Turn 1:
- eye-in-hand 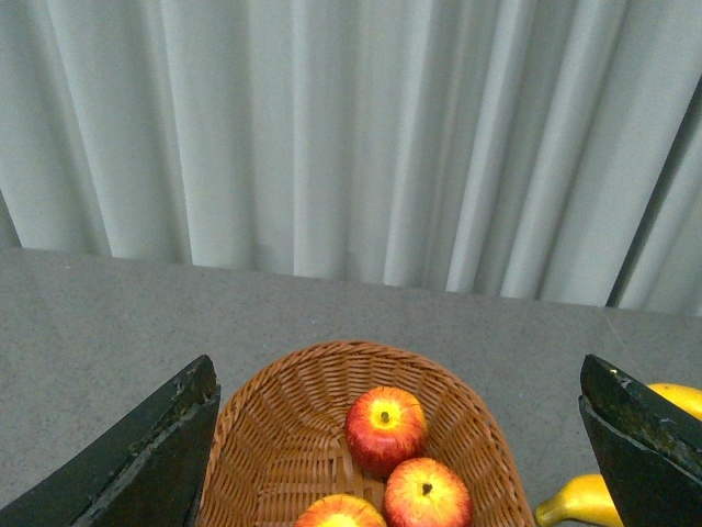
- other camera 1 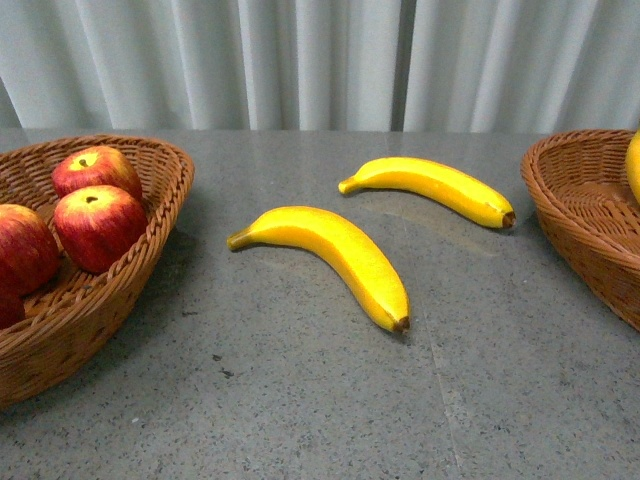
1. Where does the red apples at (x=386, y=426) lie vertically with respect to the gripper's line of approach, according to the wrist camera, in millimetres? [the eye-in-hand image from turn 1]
down: 217
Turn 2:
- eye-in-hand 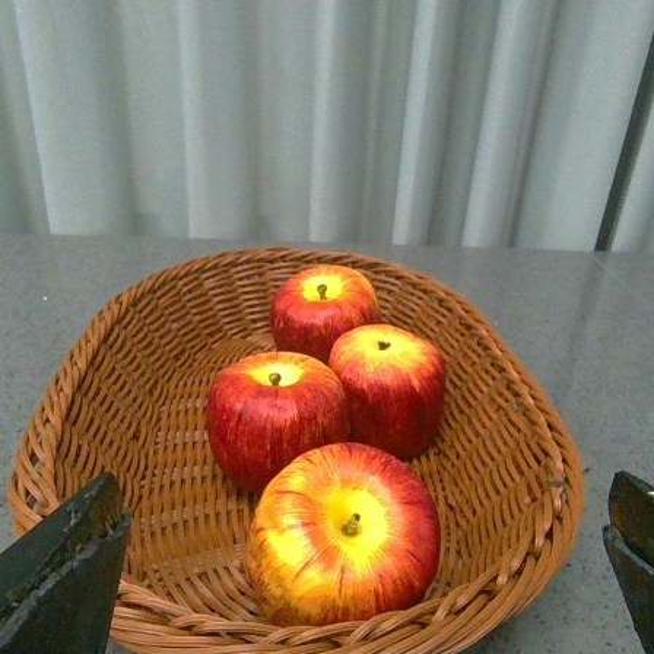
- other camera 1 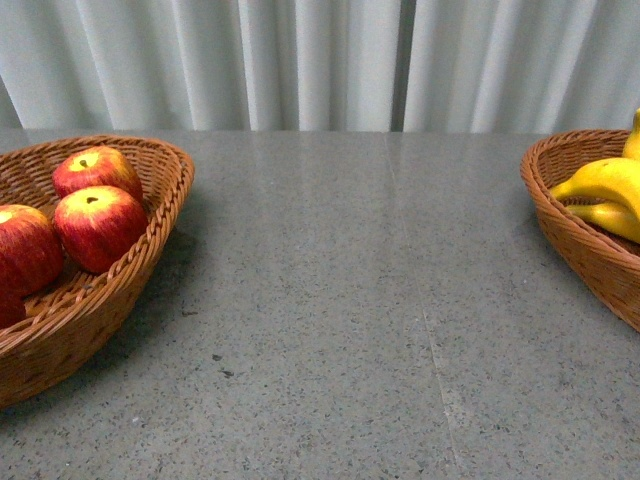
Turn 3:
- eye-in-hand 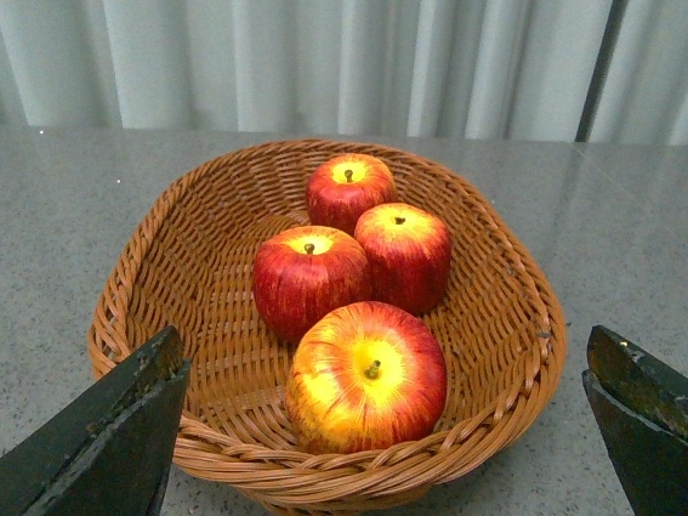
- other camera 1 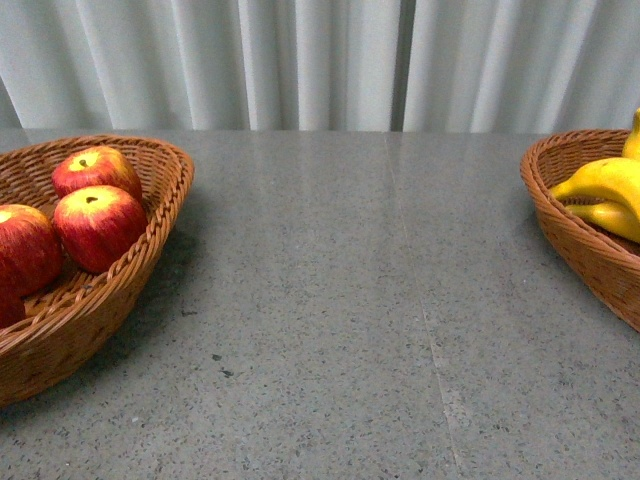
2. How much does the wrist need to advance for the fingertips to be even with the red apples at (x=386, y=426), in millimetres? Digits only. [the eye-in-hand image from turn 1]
165
